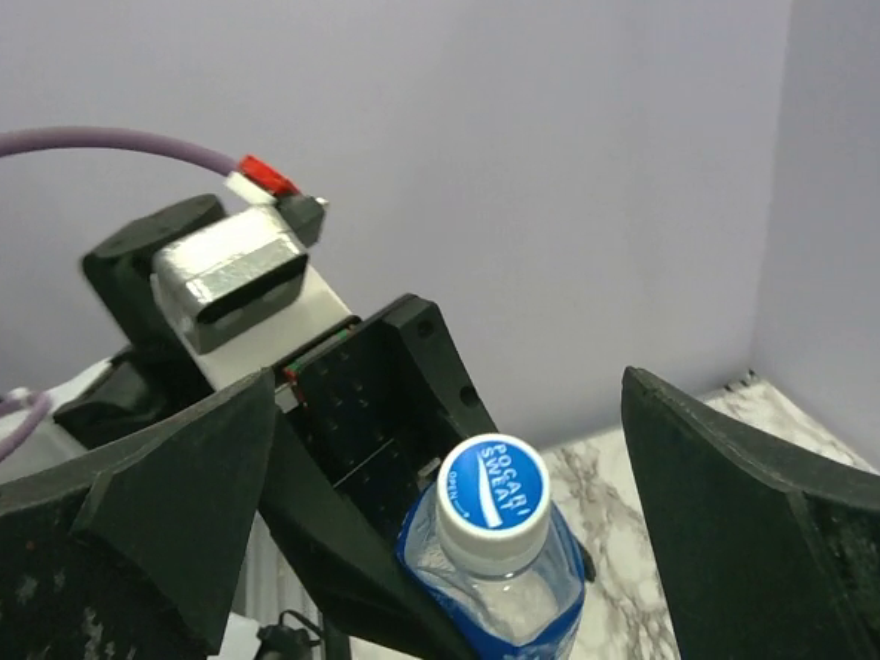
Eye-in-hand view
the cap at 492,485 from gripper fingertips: 2.9 cm
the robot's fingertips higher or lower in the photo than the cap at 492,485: higher
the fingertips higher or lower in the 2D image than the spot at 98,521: higher
